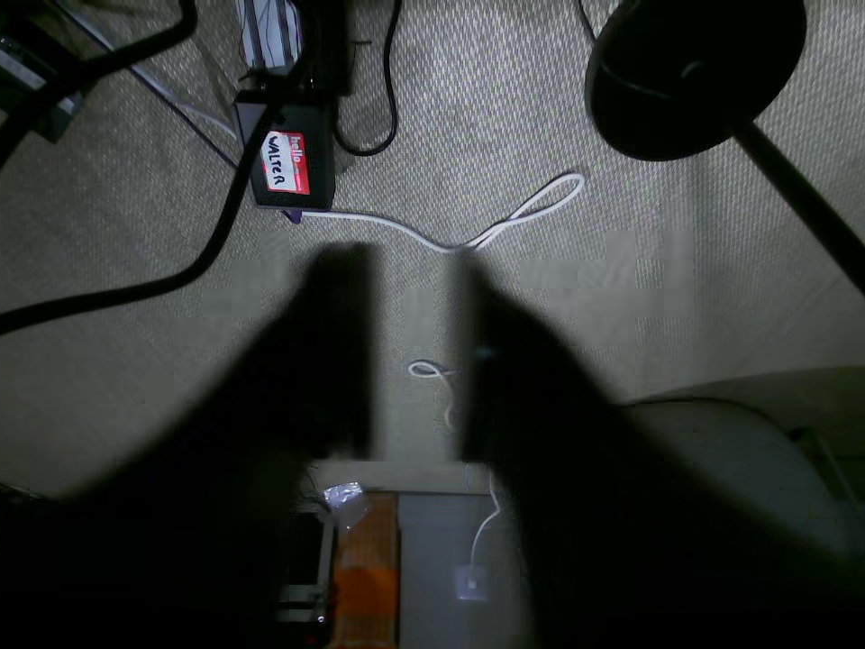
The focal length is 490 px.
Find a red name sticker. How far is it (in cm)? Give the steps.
Location: (282, 151)
Opposite edges: (282, 132), (287, 191)
Apparent size = sqrt((287 - 282)^2 + (191 - 132)^2) = 59 px
Real size: about 6.9 cm
Depth = focal length * real size / apparent size = 490 * 6.9 / 59 = 57.3 cm
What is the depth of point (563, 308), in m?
0.855
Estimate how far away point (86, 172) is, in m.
0.677
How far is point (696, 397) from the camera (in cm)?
104.6
